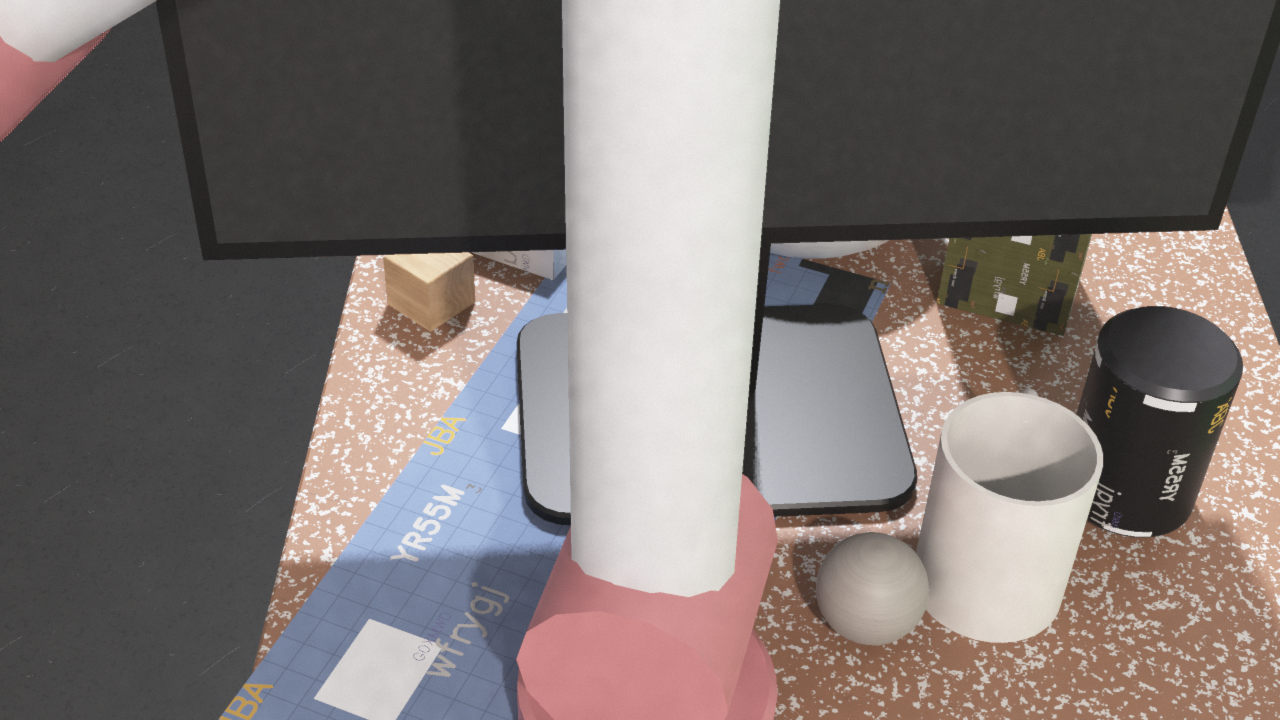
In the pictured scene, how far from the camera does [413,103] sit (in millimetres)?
818

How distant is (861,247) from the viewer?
3.441 feet

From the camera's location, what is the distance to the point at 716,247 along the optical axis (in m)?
0.586

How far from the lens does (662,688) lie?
28.16 inches

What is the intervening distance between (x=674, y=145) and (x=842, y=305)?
0.507 m

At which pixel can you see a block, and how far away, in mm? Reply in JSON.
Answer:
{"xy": [430, 286], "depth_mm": 1007}

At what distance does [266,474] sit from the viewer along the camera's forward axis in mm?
2161

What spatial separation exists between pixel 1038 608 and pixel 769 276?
12.32 inches

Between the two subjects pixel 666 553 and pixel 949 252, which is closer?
pixel 666 553

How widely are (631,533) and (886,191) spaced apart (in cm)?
28.7

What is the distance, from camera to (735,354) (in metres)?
0.629

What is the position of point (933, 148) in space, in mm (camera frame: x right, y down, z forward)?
(150, -108, 863)

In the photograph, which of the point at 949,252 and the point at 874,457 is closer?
the point at 874,457

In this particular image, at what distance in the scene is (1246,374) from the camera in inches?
40.29

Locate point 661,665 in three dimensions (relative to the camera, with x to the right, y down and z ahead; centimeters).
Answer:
(0.9, 12.8, 70.5)

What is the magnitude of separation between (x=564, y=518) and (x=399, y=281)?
0.205m

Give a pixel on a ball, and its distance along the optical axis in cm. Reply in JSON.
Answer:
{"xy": [872, 588], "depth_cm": 82.3}

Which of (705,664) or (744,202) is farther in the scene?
(705,664)

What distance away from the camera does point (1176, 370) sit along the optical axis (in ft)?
2.816
